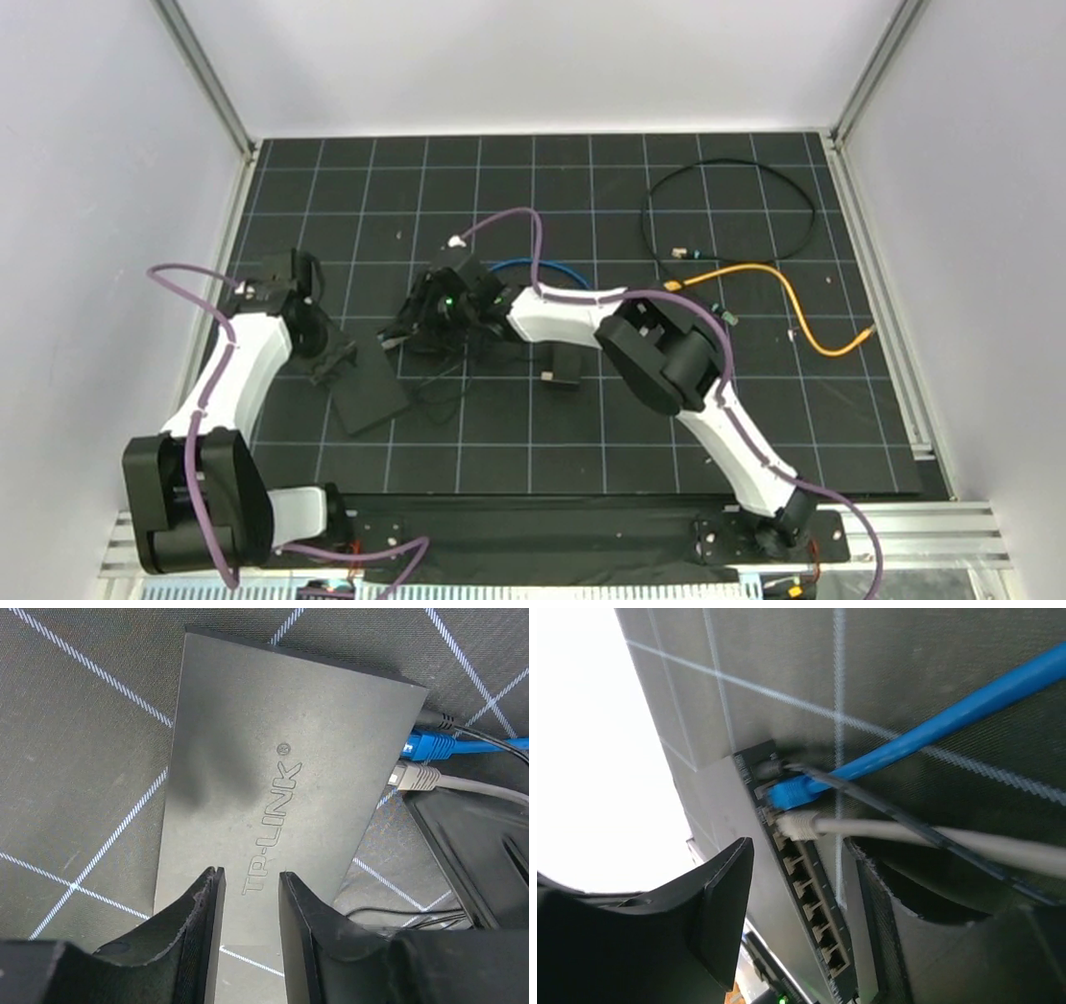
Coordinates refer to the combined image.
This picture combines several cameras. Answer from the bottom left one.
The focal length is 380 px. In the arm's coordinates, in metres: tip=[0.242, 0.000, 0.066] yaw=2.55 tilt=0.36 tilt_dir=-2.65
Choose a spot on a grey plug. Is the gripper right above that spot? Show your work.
Grey plug: at (416, 778)
Where the gripper would land: (238, 835)
Error right in the picture ≈ 0.090 m
Error up in the picture ≈ 0.020 m
Picture right, in the arm's axes = (cos(yaw), sin(yaw)) = (cos(2.55), sin(2.55)) = (-0.830, 0.558)
Picture up, in the arm's axes = (-sin(yaw), cos(yaw)) = (-0.558, -0.830)
Move = error right × picture right + error up × picture up = 0.090 × (-0.830, 0.558) + 0.020 × (-0.558, -0.830) = (-0.086, 0.034) m
New position = tip + move = (0.242, 0.000) + (-0.086, 0.034) = (0.156, 0.034) m
Length of the move = √((-0.086)² + 0.034²) = 0.092 m
Lined up (within 0.02 m)? 0.092 ≥ 0.02, so no
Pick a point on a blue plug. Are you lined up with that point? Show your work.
Blue plug: at (426, 747)
Where the gripper would land: (238, 835)
Error right in the picture ≈ 0.092 m
Error up in the picture ≈ 0.035 m
Picture right, in the arm's axes = (cos(yaw), sin(yaw)) = (cos(2.55), sin(2.55)) = (-0.830, 0.558)
Picture up, in the arm's axes = (-sin(yaw), cos(yaw)) = (-0.558, -0.830)
Move = error right × picture right + error up × picture up = 0.092 × (-0.830, 0.558) + 0.035 × (-0.558, -0.830) = (-0.096, 0.022) m
New position = tip + move = (0.242, 0.000) + (-0.096, 0.022) = (0.146, 0.022) m
Length of the move = √((-0.096)² + 0.022²) = 0.098 m
Lined up (within 0.02 m)? 0.098 ≥ 0.02, so no
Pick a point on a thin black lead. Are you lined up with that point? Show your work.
Thin black lead: at (449, 723)
Where the gripper would land: (238, 835)
Error right in the picture ≈ 0.101 m
Error up in the picture ≈ 0.046 m
Picture right, in the arm's axes = (cos(yaw), sin(yaw)) = (cos(2.55), sin(2.55)) = (-0.830, 0.558)
Picture up, in the arm's axes = (-sin(yaw), cos(yaw)) = (-0.558, -0.830)
Move = error right × picture right + error up × picture up = 0.101 × (-0.830, 0.558) + 0.046 × (-0.558, -0.830) = (-0.109, 0.018) m
New position = tip + move = (0.242, 0.000) + (-0.109, 0.018) = (0.133, 0.018) m
Length of the move = √((-0.109)² + 0.018²) = 0.110 m
Lined up (within 0.02 m)? 0.110 ≥ 0.02, so no
